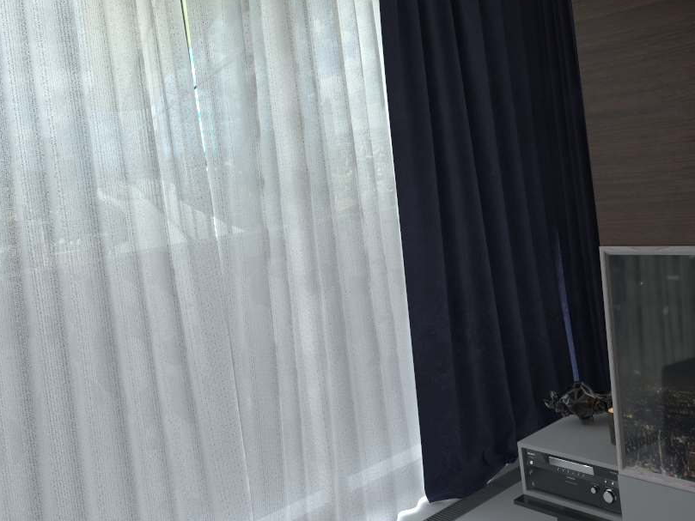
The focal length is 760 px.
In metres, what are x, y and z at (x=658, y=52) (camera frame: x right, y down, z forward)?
(0.88, -0.58, 2.06)

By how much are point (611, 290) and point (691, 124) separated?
56 centimetres

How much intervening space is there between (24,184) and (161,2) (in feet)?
2.65

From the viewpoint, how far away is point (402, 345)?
3470mm

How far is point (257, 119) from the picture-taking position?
9.37ft

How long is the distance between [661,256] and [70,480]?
1.95m

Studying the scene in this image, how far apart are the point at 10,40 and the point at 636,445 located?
2305mm

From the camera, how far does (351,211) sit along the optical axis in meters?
3.21

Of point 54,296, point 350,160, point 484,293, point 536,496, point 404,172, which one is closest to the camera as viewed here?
point 54,296

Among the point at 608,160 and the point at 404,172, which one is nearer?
the point at 608,160

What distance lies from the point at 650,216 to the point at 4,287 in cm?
195

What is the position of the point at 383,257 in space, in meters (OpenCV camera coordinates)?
(0.16, -0.02, 3.34)

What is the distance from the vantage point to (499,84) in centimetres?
380

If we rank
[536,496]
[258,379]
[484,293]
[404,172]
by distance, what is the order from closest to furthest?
[536,496] → [258,379] → [404,172] → [484,293]

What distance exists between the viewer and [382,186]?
3369 mm

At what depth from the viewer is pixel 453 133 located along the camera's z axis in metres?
3.60

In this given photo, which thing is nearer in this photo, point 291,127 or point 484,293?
point 291,127

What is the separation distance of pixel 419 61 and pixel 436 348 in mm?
1319

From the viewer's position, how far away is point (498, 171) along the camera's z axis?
12.2 feet

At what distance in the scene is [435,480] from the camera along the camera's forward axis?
359 cm

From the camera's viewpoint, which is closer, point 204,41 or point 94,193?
point 94,193

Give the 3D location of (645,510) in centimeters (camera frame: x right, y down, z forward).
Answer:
(89, 74, 232)

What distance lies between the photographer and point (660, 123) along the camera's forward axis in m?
2.10
